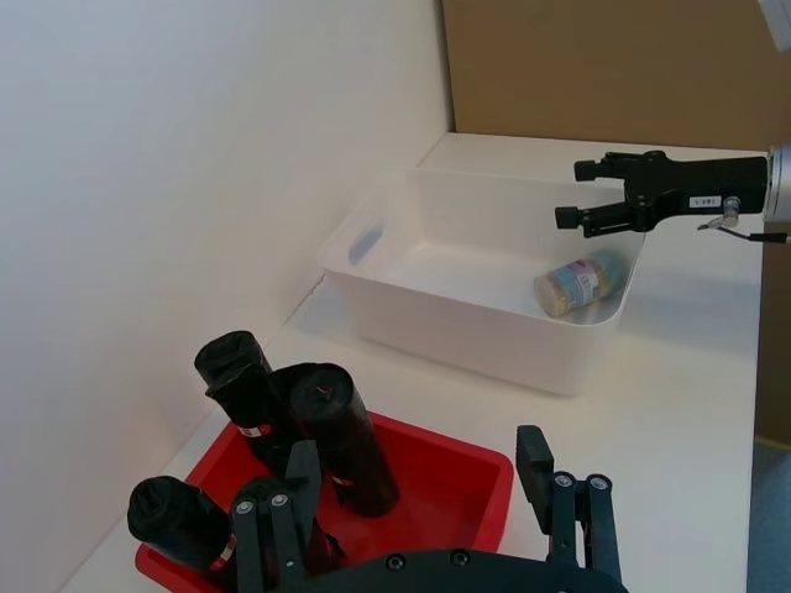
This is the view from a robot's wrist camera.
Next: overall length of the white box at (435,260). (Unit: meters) In the real world, the longest dimension of the white box at (435,260) is about 0.309 meters.
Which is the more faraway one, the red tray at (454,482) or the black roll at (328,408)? Out of the red tray at (454,482) and the black roll at (328,408), the one further from the camera is the red tray.
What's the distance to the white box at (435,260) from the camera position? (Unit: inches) The white box at (435,260) lies at roughly 25.3 inches from the camera.
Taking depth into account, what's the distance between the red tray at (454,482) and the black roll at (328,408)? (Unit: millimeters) The distance from the red tray at (454,482) to the black roll at (328,408) is 148 millimeters.
